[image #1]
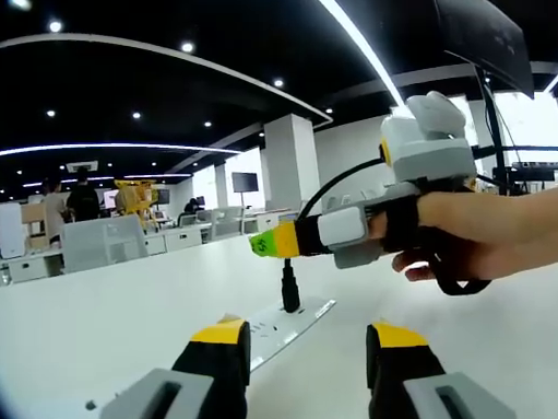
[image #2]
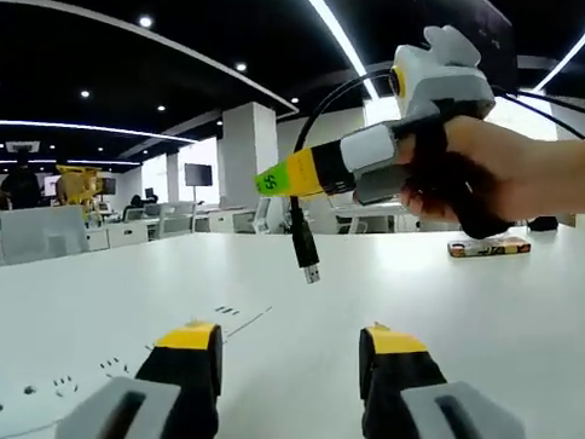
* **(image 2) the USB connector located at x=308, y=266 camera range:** 180mm.
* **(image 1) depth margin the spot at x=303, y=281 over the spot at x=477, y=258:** 196mm.
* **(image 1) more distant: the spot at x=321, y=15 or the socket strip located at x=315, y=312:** The spot at x=321, y=15.
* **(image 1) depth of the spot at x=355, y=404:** 84mm.
